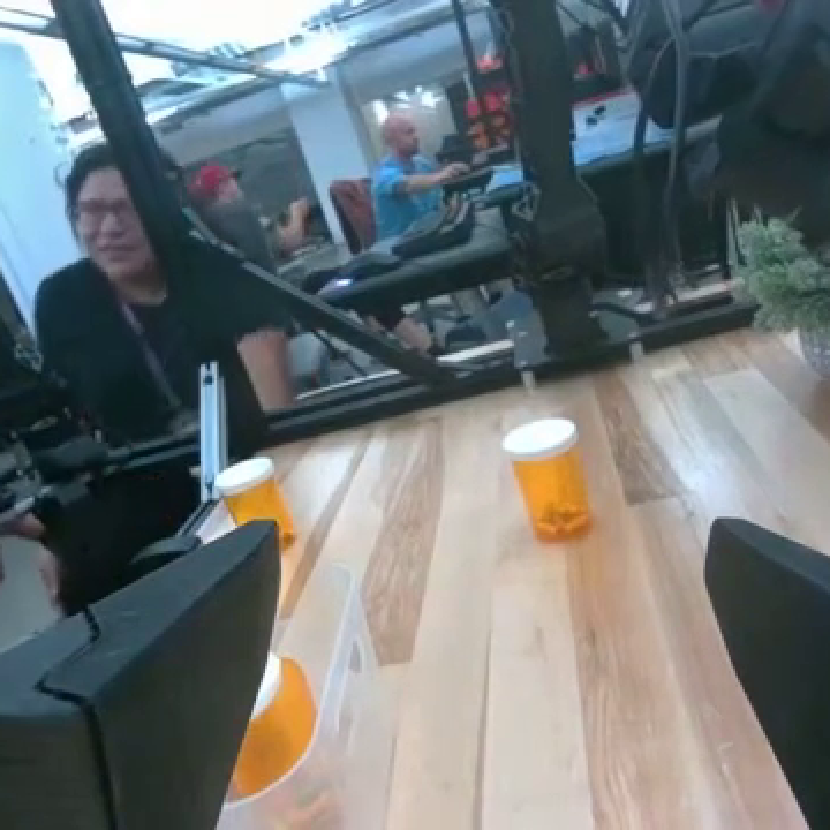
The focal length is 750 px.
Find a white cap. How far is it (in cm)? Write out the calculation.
Pixel: (542, 439)
Opposite edges: (503, 445), (576, 435)
Size in pixels = sqrt((576 - 503)^2 + (445 - 435)^2) = 74 px
Real size: about 4.5 cm
Depth = focal length * real size / size in pixels = 750 * 4.5 / 74 = 45.6 cm
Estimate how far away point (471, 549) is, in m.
0.488
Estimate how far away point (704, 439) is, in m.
0.531
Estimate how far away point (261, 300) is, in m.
0.767
